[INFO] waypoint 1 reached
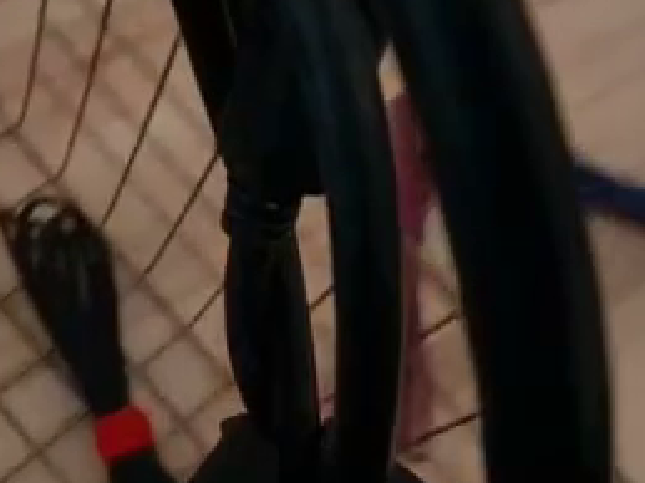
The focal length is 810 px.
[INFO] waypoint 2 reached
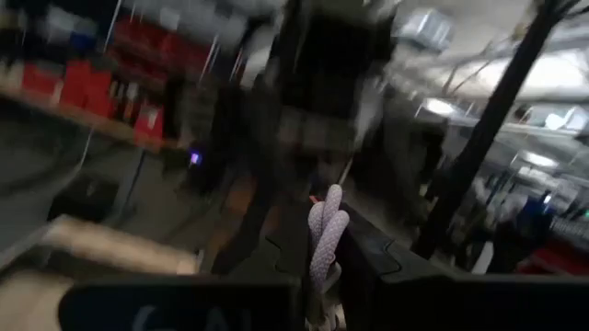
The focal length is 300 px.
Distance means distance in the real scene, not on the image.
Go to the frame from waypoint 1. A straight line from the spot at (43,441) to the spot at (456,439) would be 17.0 centimeters long.
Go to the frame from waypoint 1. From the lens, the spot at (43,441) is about 29.7 centimeters away.
